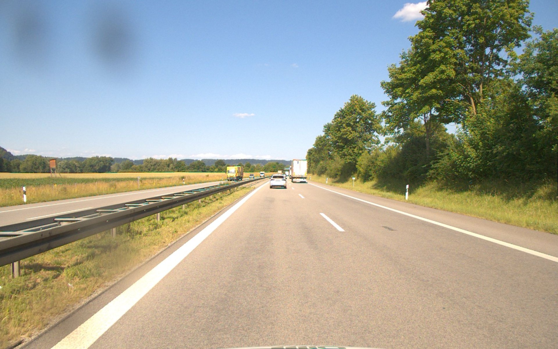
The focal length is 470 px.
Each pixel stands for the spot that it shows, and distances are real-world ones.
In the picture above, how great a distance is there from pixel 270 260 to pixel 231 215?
9.02 m

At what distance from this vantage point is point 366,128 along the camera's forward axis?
7575 cm

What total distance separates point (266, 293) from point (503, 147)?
21.6 metres

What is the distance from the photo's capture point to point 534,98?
22.8 meters

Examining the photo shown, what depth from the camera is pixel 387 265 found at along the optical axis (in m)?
7.94

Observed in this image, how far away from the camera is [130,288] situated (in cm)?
617

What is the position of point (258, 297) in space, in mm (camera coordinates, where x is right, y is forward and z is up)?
(-311, 5817, -1481)

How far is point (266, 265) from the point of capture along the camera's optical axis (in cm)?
787

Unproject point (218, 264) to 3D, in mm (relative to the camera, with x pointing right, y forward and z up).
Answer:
(-1104, 7932, -1487)

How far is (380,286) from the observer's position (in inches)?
255

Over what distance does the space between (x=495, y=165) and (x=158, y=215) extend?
20430mm

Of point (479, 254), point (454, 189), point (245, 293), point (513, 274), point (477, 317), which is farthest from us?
point (454, 189)

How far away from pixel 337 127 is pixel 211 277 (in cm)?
6763

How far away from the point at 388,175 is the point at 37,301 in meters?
46.9

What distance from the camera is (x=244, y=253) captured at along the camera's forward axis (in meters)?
8.99

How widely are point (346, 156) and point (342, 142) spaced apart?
2241 millimetres

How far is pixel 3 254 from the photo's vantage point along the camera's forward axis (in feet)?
18.1

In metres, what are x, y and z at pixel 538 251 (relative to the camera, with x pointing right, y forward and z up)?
(5.39, 9.94, -1.60)

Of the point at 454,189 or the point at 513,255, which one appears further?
the point at 454,189

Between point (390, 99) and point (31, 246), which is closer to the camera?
point (31, 246)

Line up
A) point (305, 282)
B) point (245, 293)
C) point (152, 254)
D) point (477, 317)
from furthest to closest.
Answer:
point (152, 254) > point (305, 282) > point (245, 293) > point (477, 317)

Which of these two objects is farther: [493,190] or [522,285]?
[493,190]

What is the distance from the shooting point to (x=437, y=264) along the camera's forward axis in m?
8.12
